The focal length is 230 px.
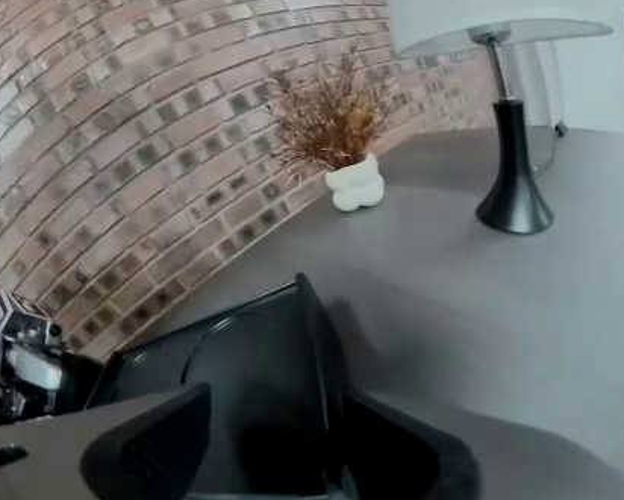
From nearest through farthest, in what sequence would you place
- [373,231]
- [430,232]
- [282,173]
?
[430,232], [373,231], [282,173]

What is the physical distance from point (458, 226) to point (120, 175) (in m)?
0.653

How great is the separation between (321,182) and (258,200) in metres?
0.217

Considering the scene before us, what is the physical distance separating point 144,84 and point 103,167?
0.728 feet

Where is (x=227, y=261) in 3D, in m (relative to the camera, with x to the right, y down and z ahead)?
(-0.231, 0.029, 0.601)

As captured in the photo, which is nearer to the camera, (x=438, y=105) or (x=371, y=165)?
(x=371, y=165)

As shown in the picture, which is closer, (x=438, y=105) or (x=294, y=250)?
(x=294, y=250)

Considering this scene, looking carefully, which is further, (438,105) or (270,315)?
(438,105)

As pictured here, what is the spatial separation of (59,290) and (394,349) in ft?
2.350

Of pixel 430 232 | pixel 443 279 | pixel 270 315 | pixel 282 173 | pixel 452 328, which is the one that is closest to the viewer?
pixel 270 315

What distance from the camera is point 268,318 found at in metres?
0.132

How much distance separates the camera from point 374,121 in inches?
13.14

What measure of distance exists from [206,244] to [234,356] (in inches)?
19.94

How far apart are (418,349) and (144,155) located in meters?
0.622

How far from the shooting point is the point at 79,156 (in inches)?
13.64

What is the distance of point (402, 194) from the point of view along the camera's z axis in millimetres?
417

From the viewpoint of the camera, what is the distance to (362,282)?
268mm

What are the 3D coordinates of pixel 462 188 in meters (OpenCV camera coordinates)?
(0.247, -0.103, 0.351)

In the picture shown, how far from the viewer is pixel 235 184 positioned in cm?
57.3

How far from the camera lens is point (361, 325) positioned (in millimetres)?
217

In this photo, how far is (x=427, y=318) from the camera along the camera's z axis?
0.194 metres

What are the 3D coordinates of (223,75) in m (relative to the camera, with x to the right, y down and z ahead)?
(-0.205, -0.457, 0.492)

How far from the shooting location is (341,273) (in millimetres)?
298
